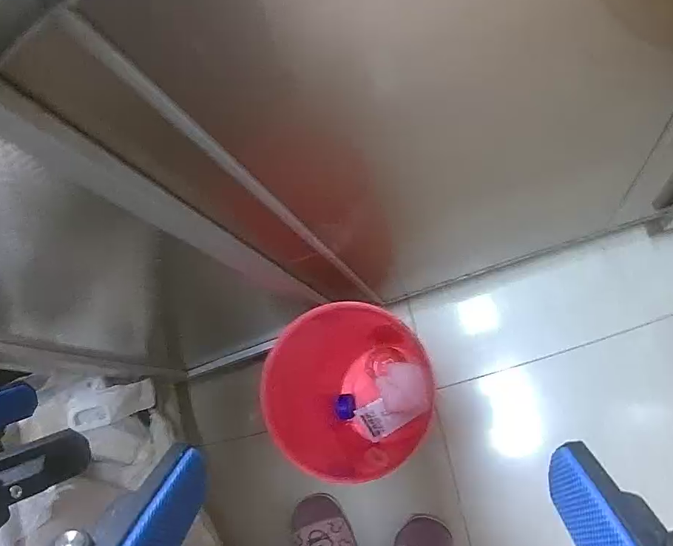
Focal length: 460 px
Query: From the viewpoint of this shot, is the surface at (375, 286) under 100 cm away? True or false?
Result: True
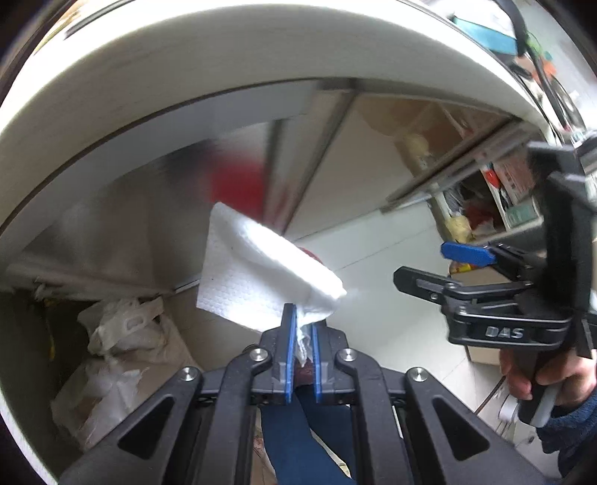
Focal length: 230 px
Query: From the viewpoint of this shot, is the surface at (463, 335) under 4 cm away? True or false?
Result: False
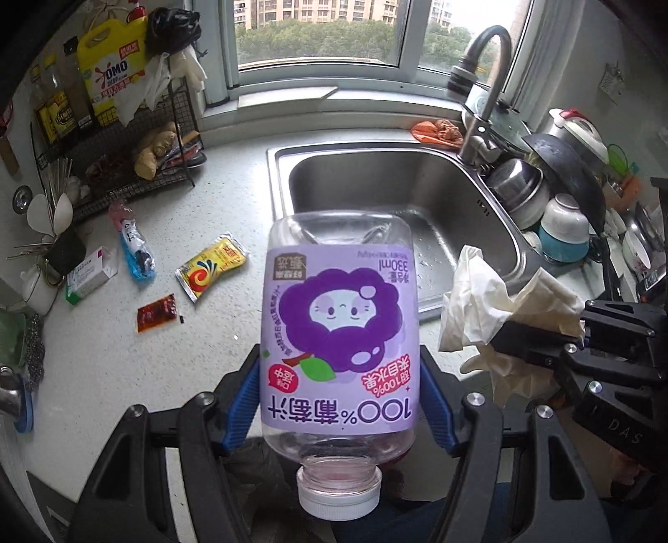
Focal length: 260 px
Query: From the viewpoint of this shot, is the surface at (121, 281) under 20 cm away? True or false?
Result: False
